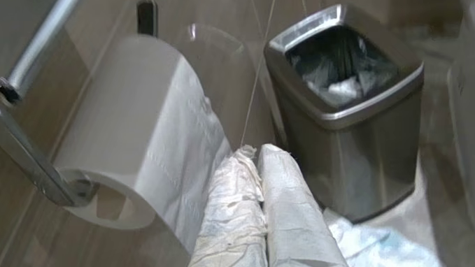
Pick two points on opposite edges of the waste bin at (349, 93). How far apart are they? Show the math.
True span ≈ 36.7 cm
Edge pixels: (315, 13), (398, 203)
Apparent span = √((398 − 315)² + (203 − 13)²) = 207 px
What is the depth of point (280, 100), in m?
0.771
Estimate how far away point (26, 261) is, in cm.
28.8
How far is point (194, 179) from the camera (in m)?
0.292
